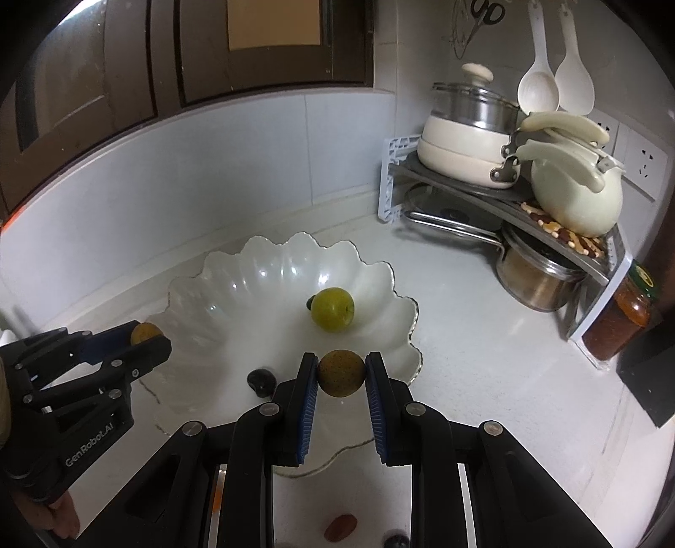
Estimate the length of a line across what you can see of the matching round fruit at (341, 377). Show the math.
Actual size ≈ 2.2 cm
Opposite edges: (341, 349), (341, 397)
Size in pixels = 397 − 349 = 48 px
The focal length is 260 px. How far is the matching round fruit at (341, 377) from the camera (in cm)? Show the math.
Distance = focal length × actual size / size in pixels = 260 × 2.2 / 48 = 11.9 cm
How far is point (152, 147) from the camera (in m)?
0.230
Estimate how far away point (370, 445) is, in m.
0.209
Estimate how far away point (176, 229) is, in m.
0.323
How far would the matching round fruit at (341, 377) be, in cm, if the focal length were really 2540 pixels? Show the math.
Distance = focal length × actual size / size in pixels = 2540 × 2.2 / 48 = 116.4 cm
